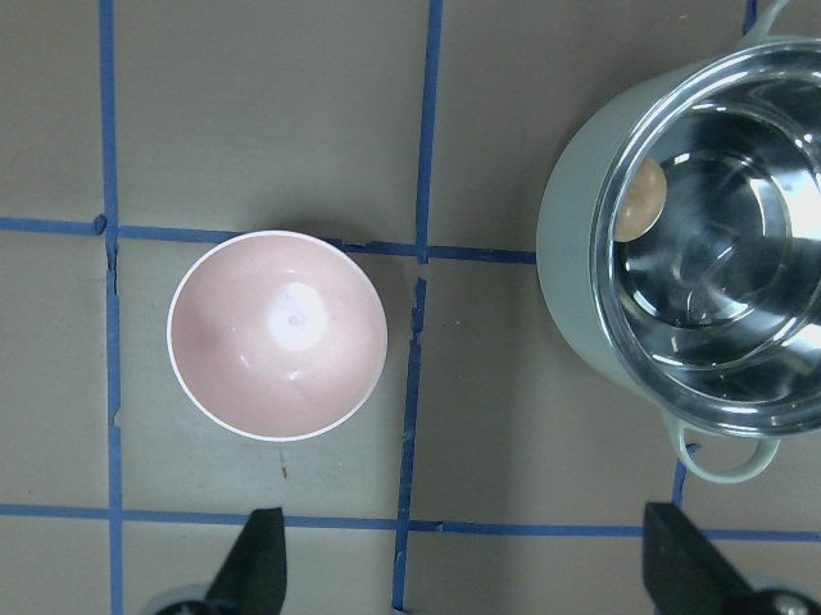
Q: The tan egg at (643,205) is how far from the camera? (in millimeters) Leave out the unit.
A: 405
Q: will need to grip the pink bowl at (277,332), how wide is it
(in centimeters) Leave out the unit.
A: 14.8
